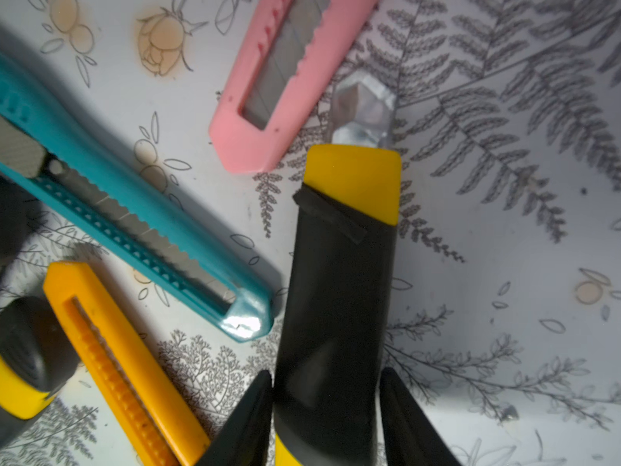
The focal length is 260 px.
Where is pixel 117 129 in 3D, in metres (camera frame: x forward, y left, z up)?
(0.103, 0.073, 0.037)

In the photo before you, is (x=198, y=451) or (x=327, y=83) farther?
(x=198, y=451)

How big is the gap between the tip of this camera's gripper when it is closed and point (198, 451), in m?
0.070

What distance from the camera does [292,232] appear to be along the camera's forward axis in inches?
3.80

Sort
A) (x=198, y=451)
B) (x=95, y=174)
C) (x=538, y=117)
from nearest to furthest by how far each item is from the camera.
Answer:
(x=538, y=117)
(x=95, y=174)
(x=198, y=451)

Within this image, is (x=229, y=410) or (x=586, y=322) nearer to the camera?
(x=586, y=322)

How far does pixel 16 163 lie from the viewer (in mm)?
97

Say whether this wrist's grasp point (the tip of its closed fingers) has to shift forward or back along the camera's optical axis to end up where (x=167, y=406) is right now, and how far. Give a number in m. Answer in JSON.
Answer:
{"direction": "forward", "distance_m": 0.020}

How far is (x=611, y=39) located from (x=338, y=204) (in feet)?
0.277

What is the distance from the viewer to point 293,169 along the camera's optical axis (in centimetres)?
9.2

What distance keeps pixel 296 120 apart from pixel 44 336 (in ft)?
0.447

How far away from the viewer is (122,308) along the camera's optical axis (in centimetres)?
12.1

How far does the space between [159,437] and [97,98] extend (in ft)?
0.445

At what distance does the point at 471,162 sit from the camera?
0.260 ft

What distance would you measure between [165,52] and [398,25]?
0.078 m

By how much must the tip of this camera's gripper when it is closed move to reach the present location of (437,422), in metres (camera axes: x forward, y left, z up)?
(0.004, -0.044, -0.018)

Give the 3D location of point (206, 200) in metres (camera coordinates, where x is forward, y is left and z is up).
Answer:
(0.101, 0.039, 0.011)

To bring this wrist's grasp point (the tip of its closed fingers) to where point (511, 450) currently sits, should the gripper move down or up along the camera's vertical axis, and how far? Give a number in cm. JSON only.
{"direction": "down", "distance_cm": 2.6}

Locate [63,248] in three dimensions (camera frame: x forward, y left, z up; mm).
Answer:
(121, 110, -7)

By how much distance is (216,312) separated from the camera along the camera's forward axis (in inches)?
4.10

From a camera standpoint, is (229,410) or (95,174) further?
(229,410)

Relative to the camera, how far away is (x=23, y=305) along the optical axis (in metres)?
0.118

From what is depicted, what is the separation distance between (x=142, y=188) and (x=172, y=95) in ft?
0.108

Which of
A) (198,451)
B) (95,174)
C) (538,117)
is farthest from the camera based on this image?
(198,451)

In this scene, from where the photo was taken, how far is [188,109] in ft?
0.314

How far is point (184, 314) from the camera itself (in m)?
0.114

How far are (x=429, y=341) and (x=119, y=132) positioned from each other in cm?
13.7
